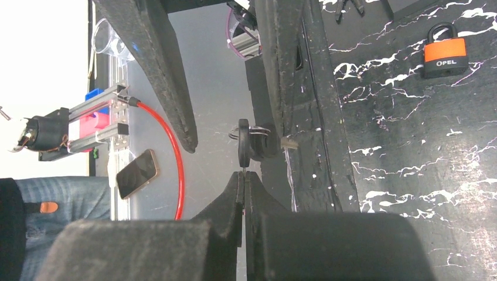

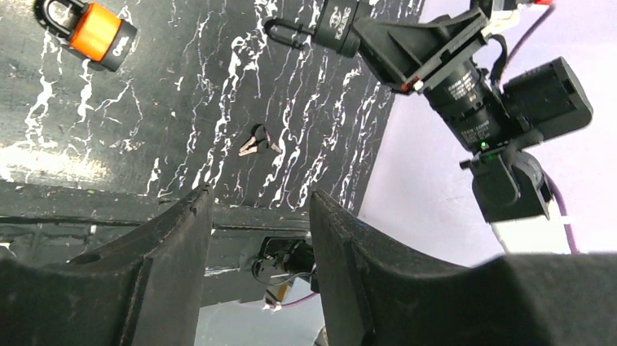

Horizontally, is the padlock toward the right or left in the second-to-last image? right
